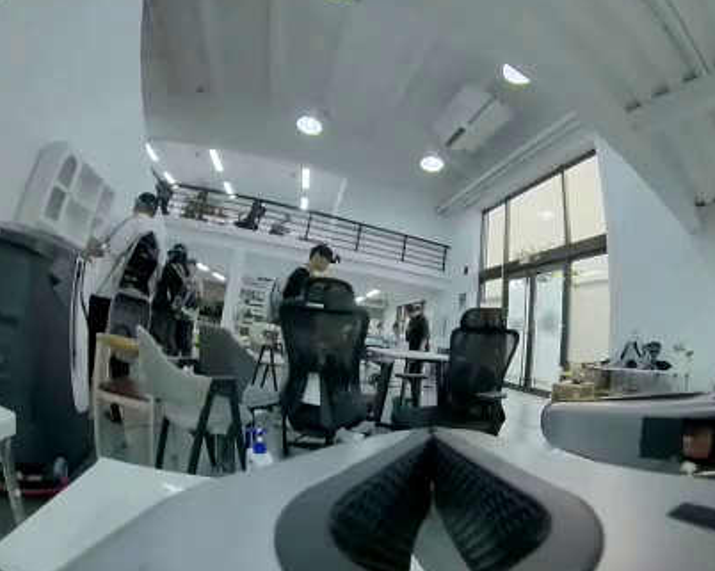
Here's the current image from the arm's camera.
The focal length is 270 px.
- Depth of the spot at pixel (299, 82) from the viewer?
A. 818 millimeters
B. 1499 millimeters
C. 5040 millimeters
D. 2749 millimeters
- C.
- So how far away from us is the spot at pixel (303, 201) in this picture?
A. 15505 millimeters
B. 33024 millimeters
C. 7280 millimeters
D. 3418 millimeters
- C.
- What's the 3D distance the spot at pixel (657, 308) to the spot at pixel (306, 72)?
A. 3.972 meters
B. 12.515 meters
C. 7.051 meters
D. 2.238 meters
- C.
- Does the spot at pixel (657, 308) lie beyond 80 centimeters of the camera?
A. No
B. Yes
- B.
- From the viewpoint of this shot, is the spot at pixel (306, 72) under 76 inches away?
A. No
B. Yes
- A.
